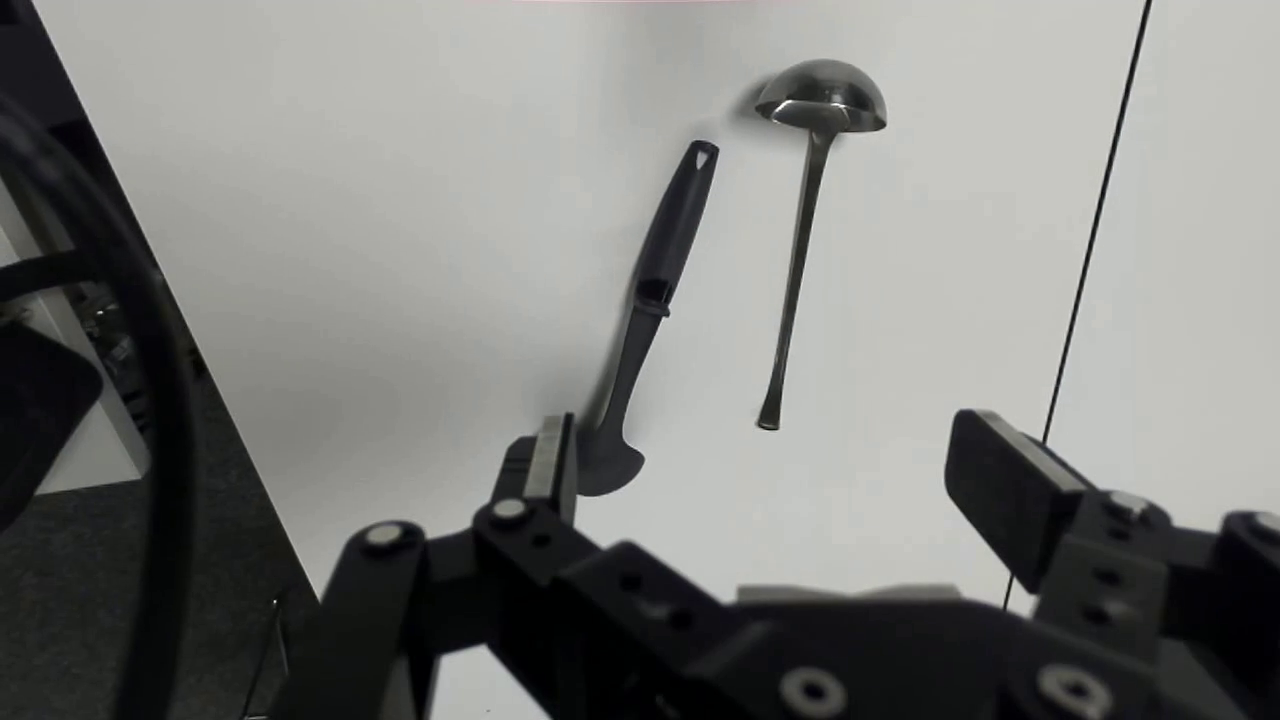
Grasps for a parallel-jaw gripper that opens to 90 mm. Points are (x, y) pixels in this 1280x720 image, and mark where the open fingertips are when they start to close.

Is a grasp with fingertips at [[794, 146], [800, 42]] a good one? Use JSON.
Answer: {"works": true}

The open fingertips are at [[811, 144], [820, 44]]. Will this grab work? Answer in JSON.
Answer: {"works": true}

